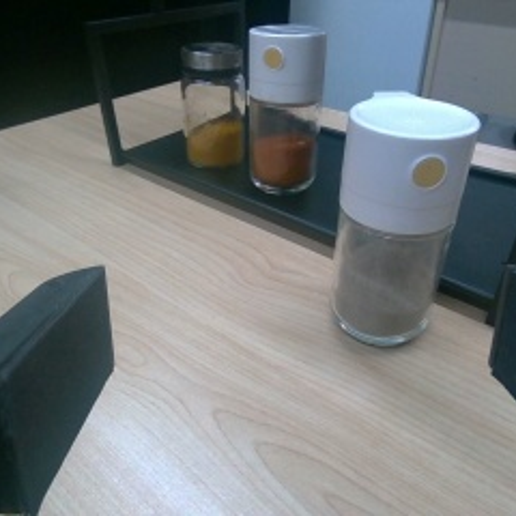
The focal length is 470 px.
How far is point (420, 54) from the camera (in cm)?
161.8
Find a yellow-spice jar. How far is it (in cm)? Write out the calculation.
Position in the image: (211, 104)
Endpoints: (212, 44), (212, 166)
Size in pixels = 166 - 44 = 122 px
Actual size ~ 11.3 cm
Distance = focal length * actual size / size in pixels = 470 * 11.3 / 122 = 43.5 cm
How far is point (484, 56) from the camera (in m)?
1.489
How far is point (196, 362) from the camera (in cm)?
27.2
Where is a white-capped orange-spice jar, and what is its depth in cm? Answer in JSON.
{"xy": [284, 106], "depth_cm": 37.8}
